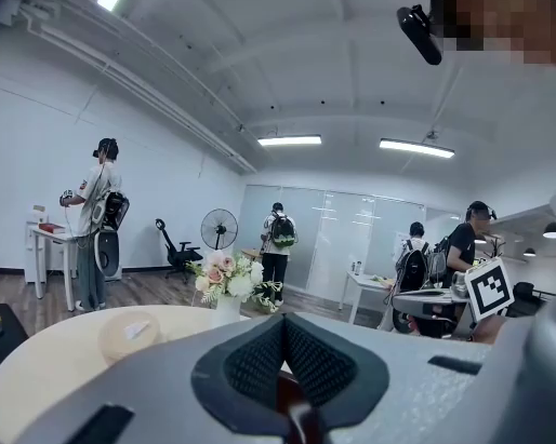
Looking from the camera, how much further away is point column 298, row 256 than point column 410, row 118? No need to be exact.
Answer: 1.6 meters.
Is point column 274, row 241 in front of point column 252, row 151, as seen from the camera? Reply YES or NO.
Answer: YES.
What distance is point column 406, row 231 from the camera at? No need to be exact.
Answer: 2.9 meters.
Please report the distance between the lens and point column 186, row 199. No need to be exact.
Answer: 3.2 meters.
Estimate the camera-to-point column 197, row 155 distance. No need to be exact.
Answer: 3.3 meters.
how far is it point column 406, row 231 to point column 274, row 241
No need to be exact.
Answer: 2.8 meters.
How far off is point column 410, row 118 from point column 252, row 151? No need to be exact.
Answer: 3.7 meters.
